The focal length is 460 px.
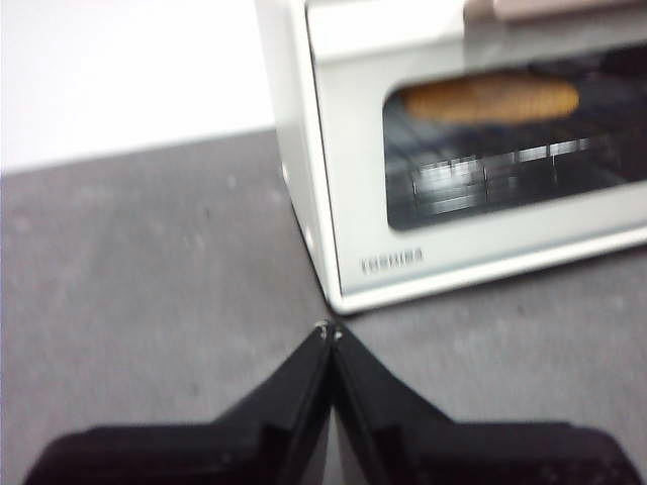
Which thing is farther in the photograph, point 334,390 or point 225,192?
point 225,192

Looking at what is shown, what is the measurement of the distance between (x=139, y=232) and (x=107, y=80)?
318 mm

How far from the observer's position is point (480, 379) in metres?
0.267

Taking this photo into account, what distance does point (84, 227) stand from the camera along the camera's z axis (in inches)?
19.47

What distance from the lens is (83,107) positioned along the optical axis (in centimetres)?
67.0

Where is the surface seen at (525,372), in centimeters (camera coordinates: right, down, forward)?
(11.2, 7.5, 26.8)

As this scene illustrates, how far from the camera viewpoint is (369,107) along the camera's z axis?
0.754 ft

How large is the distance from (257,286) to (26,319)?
0.598 feet

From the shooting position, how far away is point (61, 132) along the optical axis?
2.230ft

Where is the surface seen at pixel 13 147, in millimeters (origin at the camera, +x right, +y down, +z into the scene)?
(-466, -141, 675)

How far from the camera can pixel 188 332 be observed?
12.94 inches

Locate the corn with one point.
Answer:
[490, 98]

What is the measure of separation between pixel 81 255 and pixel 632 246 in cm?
48.0

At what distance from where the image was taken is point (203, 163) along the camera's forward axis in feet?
2.047

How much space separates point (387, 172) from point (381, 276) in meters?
0.069

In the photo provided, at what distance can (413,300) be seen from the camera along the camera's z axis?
33.3 centimetres

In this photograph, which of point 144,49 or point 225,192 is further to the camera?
point 144,49
